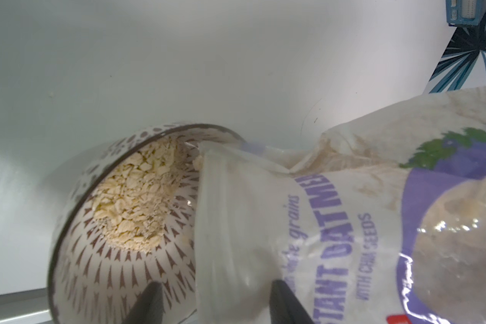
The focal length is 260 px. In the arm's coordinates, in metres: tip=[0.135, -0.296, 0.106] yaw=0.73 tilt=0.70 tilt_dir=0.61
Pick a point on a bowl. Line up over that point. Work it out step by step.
Bowl: pixel (126, 275)
Where the gripper would land: (128, 184)
Error right in the picture ≈ -0.016 m
Error up in the picture ≈ -0.048 m
Picture right, in the arm's axes = (cos(yaw), sin(yaw)) = (cos(0.73), sin(0.73)) = (0.745, 0.667)
Picture up, in the arm's axes = (-sin(yaw), cos(yaw)) = (-0.667, 0.745)
Move = error right * picture right + error up * picture up = -0.016 * (0.745, 0.667) + (-0.048) * (-0.667, 0.745) = (0.020, -0.046) m
Goal = tip + move = (0.135, -0.296) + (0.020, -0.046) = (0.155, -0.342) m
Distance to move = sqrt(0.020^2 + (-0.046)^2) = 0.050 m
Already lined up (within 0.02 m)? 0.050 >= 0.02, so no
